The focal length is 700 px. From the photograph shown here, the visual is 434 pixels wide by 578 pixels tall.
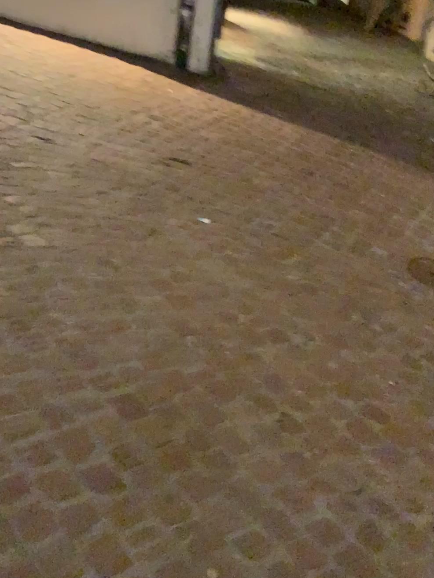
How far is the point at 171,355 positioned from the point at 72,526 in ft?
2.50

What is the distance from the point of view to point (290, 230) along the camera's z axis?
3.35 metres

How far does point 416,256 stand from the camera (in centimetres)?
341

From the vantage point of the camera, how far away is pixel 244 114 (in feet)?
15.2

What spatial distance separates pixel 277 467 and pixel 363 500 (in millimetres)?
240

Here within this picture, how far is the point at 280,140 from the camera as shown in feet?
14.3

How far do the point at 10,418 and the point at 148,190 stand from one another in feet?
5.76

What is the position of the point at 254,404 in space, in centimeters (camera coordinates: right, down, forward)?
(11, 35, 215)

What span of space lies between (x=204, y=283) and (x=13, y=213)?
84 cm

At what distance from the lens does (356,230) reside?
139 inches

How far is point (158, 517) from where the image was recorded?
5.52 ft

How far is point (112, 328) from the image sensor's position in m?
2.31

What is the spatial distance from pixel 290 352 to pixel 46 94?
8.47ft

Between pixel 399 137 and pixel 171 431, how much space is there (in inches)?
140

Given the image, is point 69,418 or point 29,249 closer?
point 69,418

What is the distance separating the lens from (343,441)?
6.91 ft

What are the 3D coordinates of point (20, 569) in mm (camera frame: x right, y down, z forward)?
(-399, 569, 1464)

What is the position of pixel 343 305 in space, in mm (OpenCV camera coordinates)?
(510, 68, 2840)

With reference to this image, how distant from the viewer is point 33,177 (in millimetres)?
3191
